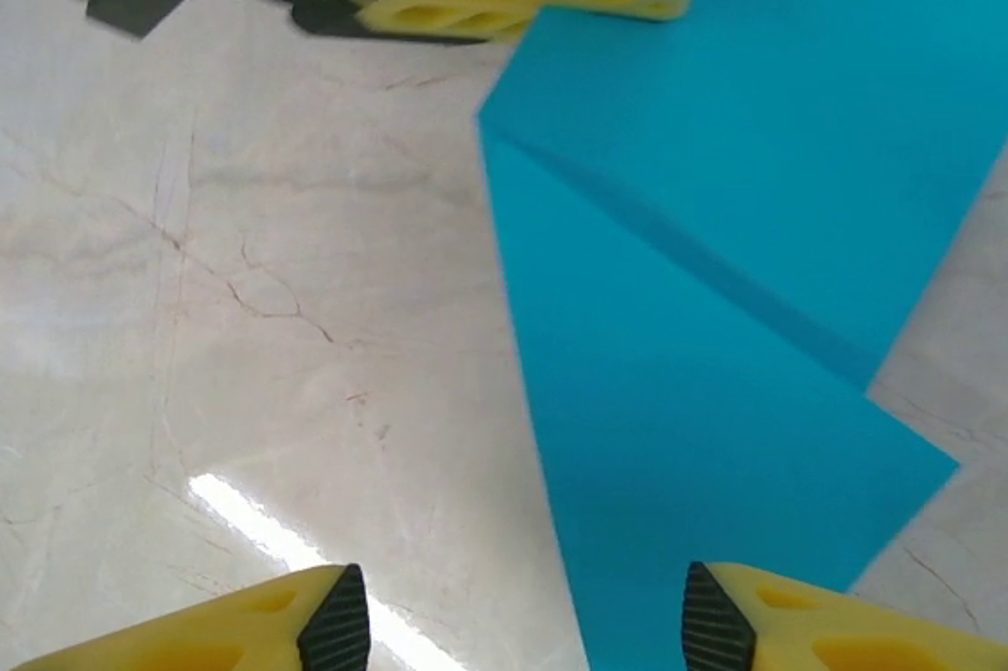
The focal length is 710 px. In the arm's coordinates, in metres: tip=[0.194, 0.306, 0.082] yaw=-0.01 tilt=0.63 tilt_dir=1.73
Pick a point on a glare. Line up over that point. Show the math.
Glare: at (280, 542)
Spot straight below the gripper: (549, 555)
Error right in the picture ≈ -0.070 m
Error up in the picture ≈ -0.003 m
Picture right, in the arm's axes = (cos(yaw), sin(yaw)) = (cos(-0.01), sin(-0.01)) = (1.000, -0.010)
Picture up, in the arm's axes = (-sin(yaw), cos(yaw)) = (0.010, 1.000)
Move = error right × picture right + error up × picture up = -0.070 × (1.000, -0.010) + (-0.003) × (0.010, 1.000) = (-0.070, -0.002) m
New position = tip + move = (0.194, 0.306) + (-0.070, -0.002) = (0.124, 0.304) m
Distance to move = √((-0.070)² + (-0.002)²) = 0.070 m
Lined up before the move (within 0.02 m)? 0.070 ≥ 0.02, so no
